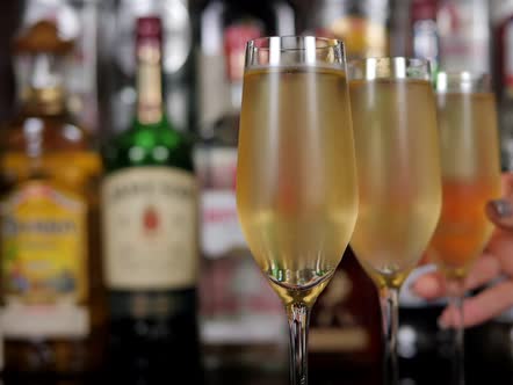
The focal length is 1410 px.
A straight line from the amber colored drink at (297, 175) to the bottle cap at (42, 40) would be 46.7 centimeters long.
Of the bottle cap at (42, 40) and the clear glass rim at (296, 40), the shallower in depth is the clear glass rim.
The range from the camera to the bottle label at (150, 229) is 106.8 centimeters.
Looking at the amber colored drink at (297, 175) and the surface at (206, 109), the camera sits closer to the amber colored drink at (297, 175).
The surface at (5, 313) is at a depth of 107.5 centimeters.
